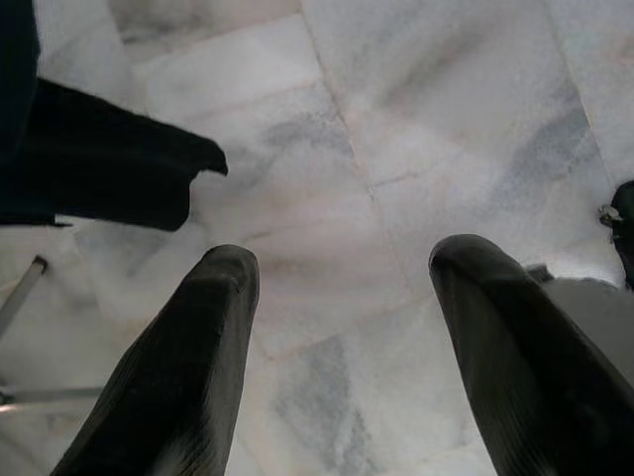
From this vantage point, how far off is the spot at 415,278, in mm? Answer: 629 mm.
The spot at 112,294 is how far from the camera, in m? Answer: 0.753 m.
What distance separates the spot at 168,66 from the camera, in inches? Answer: 26.2 in.
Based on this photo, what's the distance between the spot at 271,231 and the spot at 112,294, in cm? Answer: 34.4 cm.
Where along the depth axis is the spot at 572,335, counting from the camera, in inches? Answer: 2.5 in.
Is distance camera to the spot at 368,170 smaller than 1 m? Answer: Yes.
